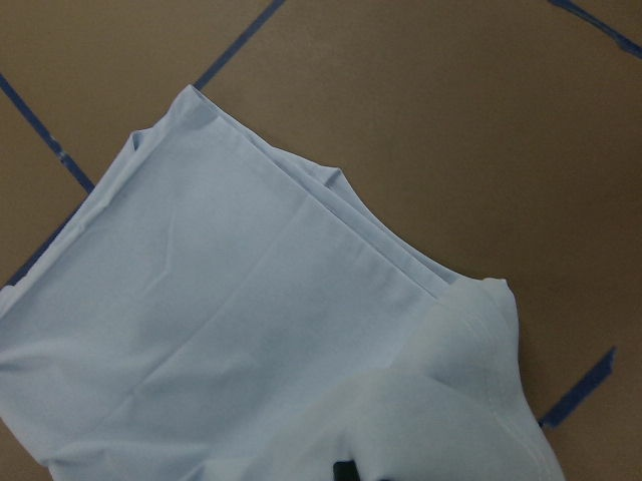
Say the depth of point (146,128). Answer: about 414 mm
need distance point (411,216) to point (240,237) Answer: about 134 mm
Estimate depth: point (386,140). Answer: about 377 mm
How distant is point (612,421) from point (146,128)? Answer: about 421 mm
